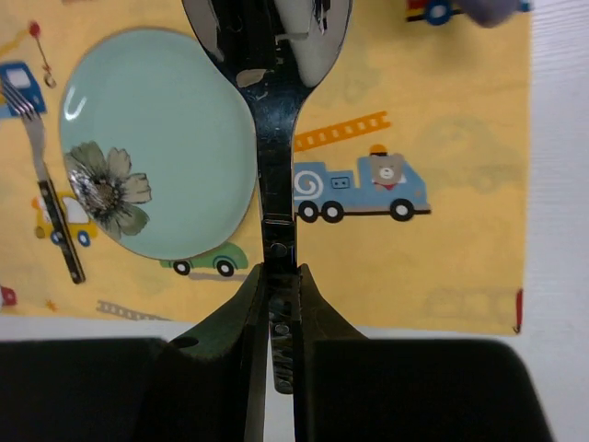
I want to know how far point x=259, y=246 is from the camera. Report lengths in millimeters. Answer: 331 millimeters
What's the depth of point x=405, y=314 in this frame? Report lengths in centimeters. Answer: 31.2 centimeters
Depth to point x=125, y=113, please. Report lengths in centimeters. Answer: 32.7 centimeters
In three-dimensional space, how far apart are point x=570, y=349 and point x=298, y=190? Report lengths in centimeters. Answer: 25.2 centimeters
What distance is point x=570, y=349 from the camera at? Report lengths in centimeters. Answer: 28.5 centimeters
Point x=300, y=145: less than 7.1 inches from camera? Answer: No
